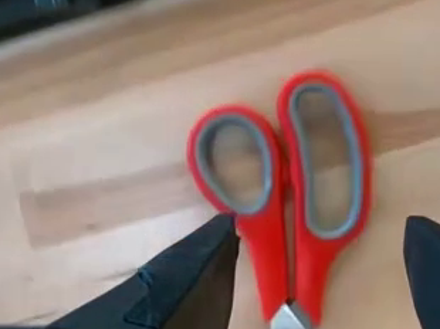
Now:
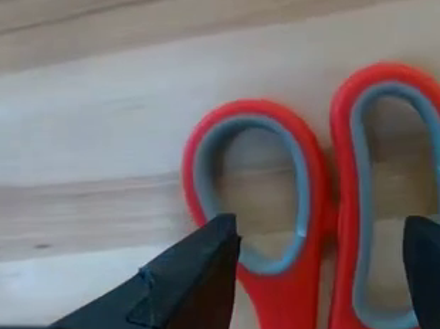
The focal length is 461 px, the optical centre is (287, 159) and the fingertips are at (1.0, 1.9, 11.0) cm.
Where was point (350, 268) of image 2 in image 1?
[302, 202]
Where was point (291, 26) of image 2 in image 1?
[248, 56]
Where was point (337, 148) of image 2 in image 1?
[283, 126]
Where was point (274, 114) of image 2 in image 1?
[242, 110]
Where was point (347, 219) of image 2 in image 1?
[295, 170]
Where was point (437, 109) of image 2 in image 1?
[342, 98]
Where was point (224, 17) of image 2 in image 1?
[202, 57]
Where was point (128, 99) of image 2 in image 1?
[143, 117]
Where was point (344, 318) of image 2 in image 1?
[303, 235]
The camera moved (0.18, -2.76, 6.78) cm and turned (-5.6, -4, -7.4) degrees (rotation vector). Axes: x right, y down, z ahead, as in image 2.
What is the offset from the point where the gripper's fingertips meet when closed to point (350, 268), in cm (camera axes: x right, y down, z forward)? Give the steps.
In image 1: (302, 202)
Lens distortion: small
With the camera's turn undone = (302, 202) rotated by (5.6, 4, 7.4) degrees = (331, 161)
Disparity in y = 161 - 268 = -107 px
Pixels from centre = 161 - 159 = 2 px
Depth = (focal length × move down - pixels from centre × move ahead) / disparity = (461 × (-2.76) - 2 × 6.78) / (-107) = (-1272.36 - 13.56) / (-107) = -1285.92 / (-107) = 12.0 cm
Right of the camera = (x - centre x) × depth / focal length = (350 - 287) × 12.0 / 461 = 1.6 cm
Down from the camera = (y - centre y) × depth / focal length = (268 - 159) × 12.0 / 461 = 2.8 cm
Offset = (right, down, depth) - fingertips = (1.6, 2.8, 12.0) - (1.0, 1.9, 11.0) = (0.6, 0.9, 1.0) cm
If I closed now, would that point be between the fingertips? maybe
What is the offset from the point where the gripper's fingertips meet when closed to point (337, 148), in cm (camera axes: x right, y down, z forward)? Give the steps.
In image 1: (283, 126)
Lens distortion: small
With the camera's turn undone = (283, 126) rotated by (5.6, 4, 7.4) degrees = (323, 82)
Disparity in y = 82 - 148 = -66 px
Pixels from centre = 82 - 159 = -77 px
Depth = (focal length × move down - pixels from centre × move ahead) / disparity = (461 × (-2.76) - (-77) × 6.78) / (-66) = (-1272.36 - (-522.06)) / (-66) = -750.3 / (-66) = 11.4 cm
Right of the camera = (x - centre x) × depth / focal length = (337 - 287) × 11.4 / 461 = 1.2 cm
Down from the camera = (y - centre y) × depth / focal length = (148 - 159) × 11.4 / 461 = -0.3 cm
Offset = (right, down, depth) - fingertips = (1.2, -0.3, 11.4) - (1.0, 1.9, 11.0) = (0.2, -2.2, 0.4) cm
If I closed now, would that point be between the fingertips? no
